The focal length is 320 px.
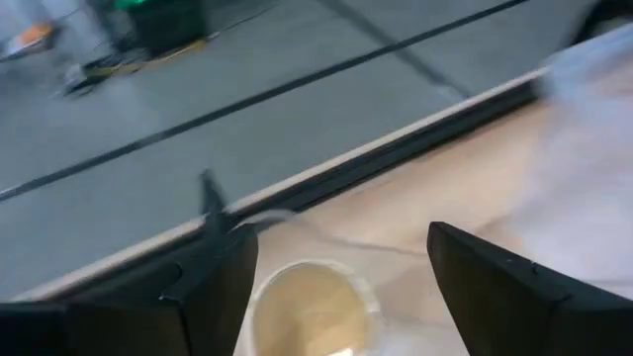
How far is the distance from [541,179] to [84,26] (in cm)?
326.3

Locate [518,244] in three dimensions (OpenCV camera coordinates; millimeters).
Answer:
(170, 54, 270)

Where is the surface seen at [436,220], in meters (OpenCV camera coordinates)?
(0.109, 0.036, 0.294)

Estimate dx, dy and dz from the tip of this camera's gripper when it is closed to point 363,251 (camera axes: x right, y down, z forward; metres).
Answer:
(0.029, 0.043, 0.173)

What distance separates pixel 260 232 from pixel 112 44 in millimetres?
2645

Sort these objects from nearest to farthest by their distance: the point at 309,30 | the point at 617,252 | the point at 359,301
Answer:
the point at 359,301 < the point at 617,252 < the point at 309,30

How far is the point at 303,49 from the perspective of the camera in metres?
2.23

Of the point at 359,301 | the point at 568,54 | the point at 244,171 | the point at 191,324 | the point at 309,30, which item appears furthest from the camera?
the point at 309,30

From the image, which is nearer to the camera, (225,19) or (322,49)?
(322,49)

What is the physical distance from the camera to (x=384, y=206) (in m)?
0.31

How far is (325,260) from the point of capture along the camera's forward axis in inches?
11.04

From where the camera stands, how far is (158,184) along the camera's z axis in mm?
1593

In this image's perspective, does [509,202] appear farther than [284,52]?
No

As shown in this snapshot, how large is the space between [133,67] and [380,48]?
1813 mm

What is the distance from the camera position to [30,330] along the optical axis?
0.115 feet

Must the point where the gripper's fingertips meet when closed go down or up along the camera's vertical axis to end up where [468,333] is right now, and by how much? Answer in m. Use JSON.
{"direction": "down", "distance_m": 0.022}

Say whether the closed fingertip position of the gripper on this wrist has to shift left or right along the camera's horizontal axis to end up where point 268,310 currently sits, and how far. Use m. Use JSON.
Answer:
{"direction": "left", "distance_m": 0.033}

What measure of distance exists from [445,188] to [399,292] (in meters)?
0.12

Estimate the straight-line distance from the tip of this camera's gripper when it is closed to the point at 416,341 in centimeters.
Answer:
16.9

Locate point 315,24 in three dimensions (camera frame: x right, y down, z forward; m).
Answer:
(-0.028, -1.202, 2.448)

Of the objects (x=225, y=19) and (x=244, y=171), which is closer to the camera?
(x=244, y=171)

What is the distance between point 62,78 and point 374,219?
290.2cm

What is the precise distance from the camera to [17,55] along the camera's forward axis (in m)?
2.41

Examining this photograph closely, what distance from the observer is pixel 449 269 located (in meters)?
0.09

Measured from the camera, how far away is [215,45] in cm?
241.9

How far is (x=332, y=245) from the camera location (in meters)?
0.29

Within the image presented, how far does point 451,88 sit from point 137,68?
2184mm
